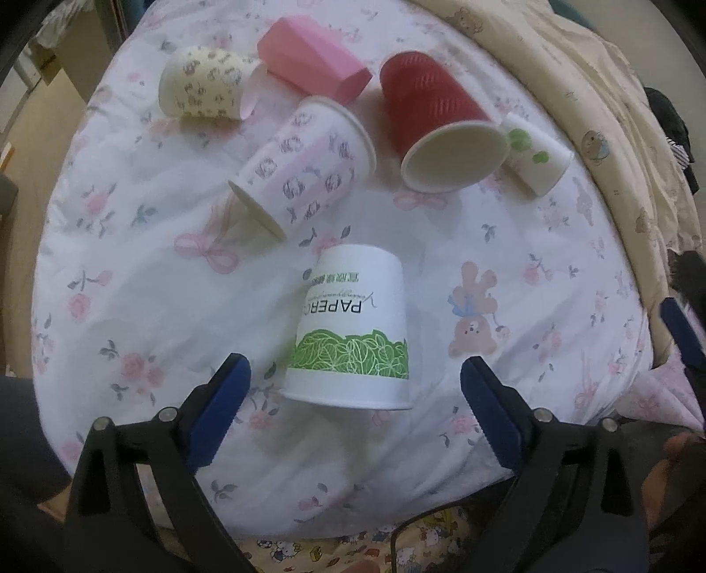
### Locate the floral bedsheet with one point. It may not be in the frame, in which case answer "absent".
[133, 287]

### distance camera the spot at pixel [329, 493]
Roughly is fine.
0.14 m

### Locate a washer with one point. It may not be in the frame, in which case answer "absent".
absent

